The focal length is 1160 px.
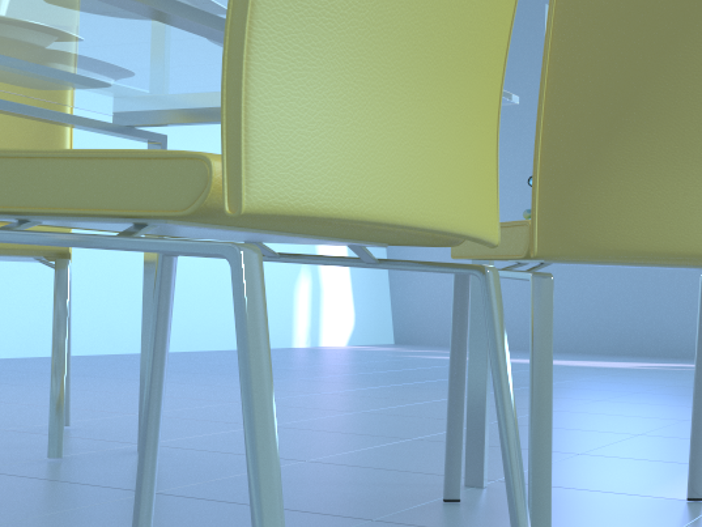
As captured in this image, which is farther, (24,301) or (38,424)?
(24,301)

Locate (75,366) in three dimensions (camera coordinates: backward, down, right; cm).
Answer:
(-423, 37, -97)

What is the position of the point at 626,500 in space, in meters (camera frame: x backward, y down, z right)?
(-1.64, 0.34, 0.40)

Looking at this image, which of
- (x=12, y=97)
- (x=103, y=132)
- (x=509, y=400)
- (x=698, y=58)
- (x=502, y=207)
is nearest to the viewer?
(x=509, y=400)

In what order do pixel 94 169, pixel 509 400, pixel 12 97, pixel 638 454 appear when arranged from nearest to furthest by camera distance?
1. pixel 94 169
2. pixel 509 400
3. pixel 638 454
4. pixel 12 97

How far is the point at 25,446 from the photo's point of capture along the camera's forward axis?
2.10m

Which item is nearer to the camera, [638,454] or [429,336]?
[638,454]

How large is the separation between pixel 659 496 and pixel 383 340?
5.20 m

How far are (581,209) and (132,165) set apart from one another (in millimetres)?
580

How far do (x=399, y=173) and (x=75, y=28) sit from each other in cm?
67

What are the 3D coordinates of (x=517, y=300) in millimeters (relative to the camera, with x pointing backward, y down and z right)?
(-6573, 209, 949)

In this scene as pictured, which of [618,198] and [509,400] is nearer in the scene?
[509,400]

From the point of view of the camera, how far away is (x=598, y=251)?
3.92 feet

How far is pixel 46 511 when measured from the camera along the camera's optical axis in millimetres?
1497

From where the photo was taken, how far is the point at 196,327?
18.1 feet

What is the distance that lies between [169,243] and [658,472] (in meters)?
1.38

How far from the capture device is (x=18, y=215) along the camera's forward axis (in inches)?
34.3

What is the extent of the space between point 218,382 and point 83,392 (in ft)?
1.85

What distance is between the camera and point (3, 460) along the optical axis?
6.32 ft

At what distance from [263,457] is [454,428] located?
91 cm

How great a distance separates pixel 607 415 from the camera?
9.47ft

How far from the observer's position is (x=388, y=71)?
82 cm

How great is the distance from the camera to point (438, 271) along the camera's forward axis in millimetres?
1024
